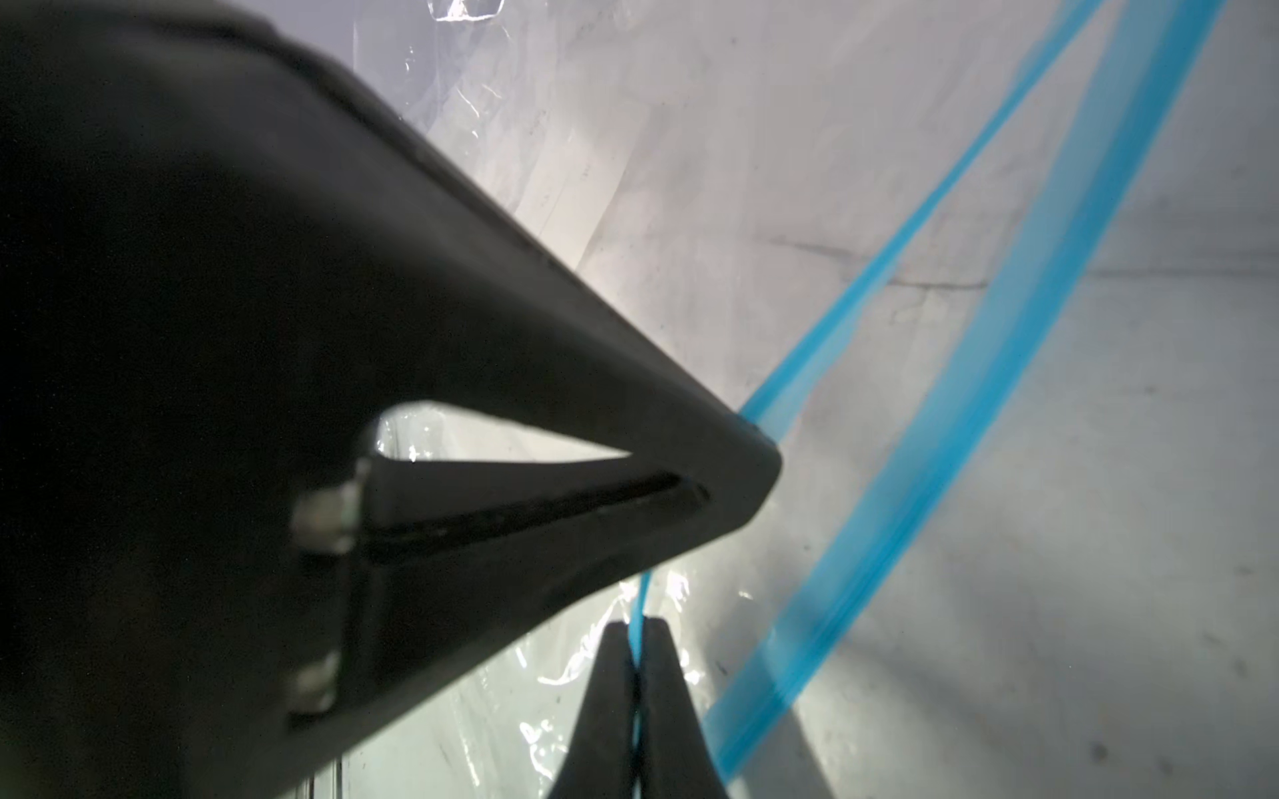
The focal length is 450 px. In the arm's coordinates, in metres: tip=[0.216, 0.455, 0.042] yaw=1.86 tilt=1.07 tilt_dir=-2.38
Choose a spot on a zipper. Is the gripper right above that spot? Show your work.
Zipper: at (961, 443)
Where the gripper would land: (686, 636)
Error right in the image ≈ 0.066 m
Error up in the image ≈ 0.032 m
Image right, in the arm's axes = (cos(yaw), sin(yaw)) = (cos(1.86), sin(1.86)) = (-0.285, 0.958)
Image up, in the arm's axes = (-sin(yaw), cos(yaw)) = (-0.958, -0.285)
Move = error right × image right + error up × image up = 0.066 × (-0.285, 0.958) + 0.032 × (-0.958, -0.285) = (-0.049, 0.054) m
Target = tip + move = (0.216, 0.455) + (-0.049, 0.054) = (0.167, 0.509) m
Distance to move = √((-0.049)² + 0.054²) = 0.073 m
Lined up (within 0.02 m)? 0.073 ≥ 0.02, so no
